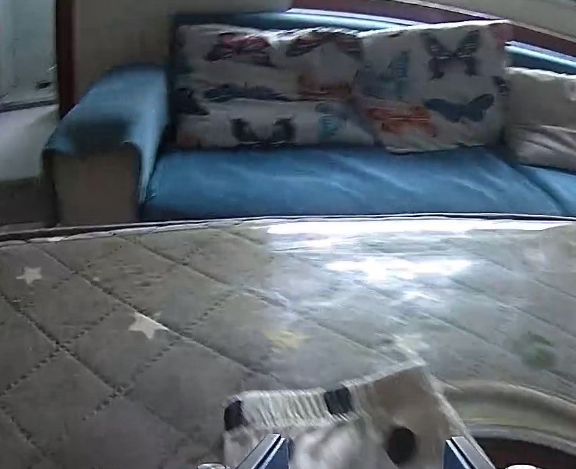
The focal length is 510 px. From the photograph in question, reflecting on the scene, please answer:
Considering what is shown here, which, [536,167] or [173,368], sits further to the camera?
[536,167]

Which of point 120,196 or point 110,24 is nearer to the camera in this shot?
point 120,196

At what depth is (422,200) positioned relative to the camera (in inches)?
49.96

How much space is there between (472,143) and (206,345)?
1.652 m

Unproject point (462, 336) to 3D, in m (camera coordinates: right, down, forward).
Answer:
(0.111, 0.064, 0.307)

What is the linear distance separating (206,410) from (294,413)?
48 millimetres

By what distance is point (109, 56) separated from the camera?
5.671 ft

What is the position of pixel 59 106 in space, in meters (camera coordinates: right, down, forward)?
(-0.900, -0.526, 1.827)

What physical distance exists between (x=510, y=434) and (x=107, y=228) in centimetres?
33.4

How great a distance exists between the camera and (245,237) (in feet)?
1.305

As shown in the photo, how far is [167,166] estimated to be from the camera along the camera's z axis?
1.338 metres

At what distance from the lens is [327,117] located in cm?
157.5

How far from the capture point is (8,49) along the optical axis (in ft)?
11.251

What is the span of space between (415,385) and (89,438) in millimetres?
172

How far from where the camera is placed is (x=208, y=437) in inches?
9.15

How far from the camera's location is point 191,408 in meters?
0.248

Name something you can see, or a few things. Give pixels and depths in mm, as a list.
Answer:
- blue sofa [350,183]: 1311 mm
